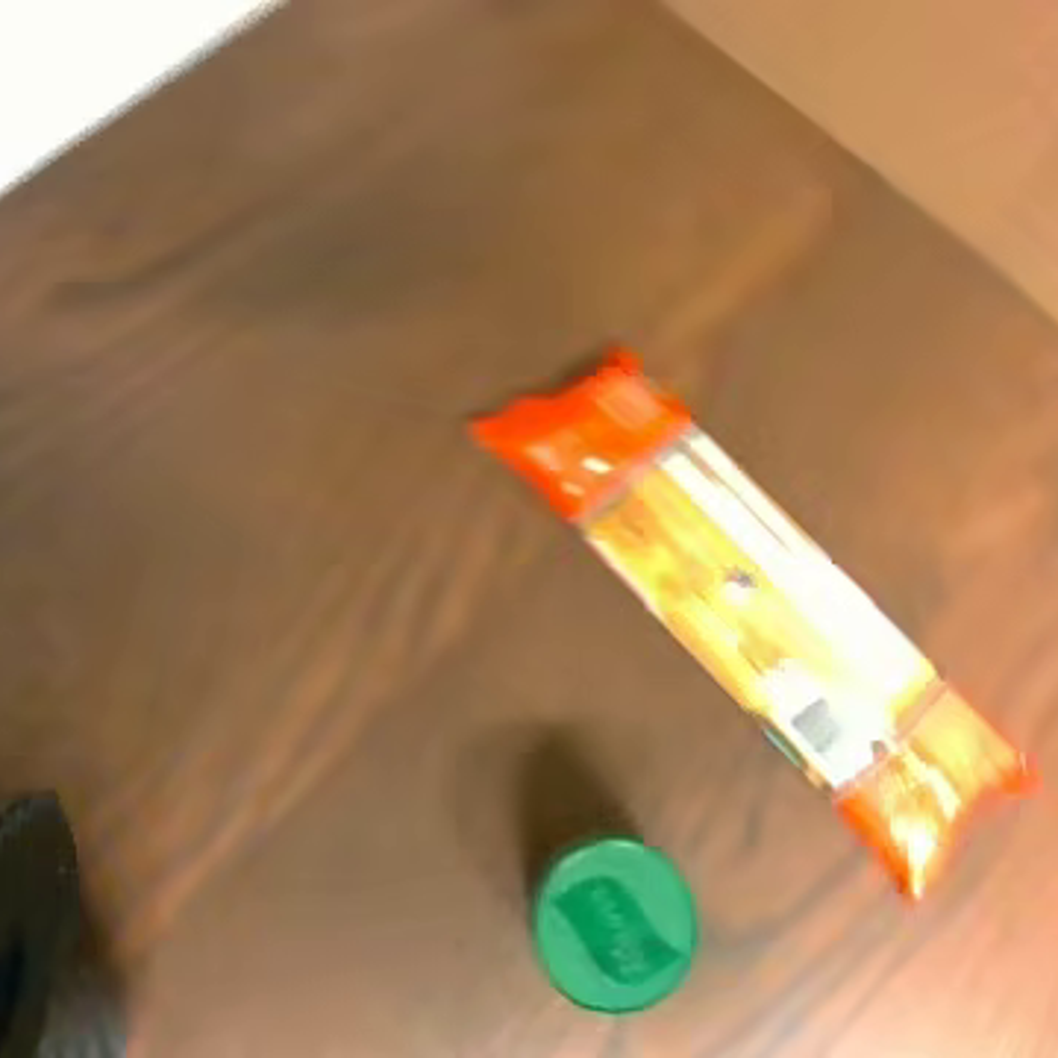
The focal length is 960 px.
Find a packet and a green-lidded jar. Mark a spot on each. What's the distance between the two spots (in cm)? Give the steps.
Packet: pixel (739, 583), depth ≈ 47.2 cm
Green-lidded jar: pixel (615, 906), depth ≈ 37.6 cm
Gap across the image ≈ 13.6 cm
Depth gap = 47.2 − 37.6 = 9.6 cm
Straight-line distance = √(gap across the image² + depth gap²) = √(13.6² + 9.6²) = 16.6 cm
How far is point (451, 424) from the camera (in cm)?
51.4
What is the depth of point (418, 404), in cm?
51.5
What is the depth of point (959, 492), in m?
0.533
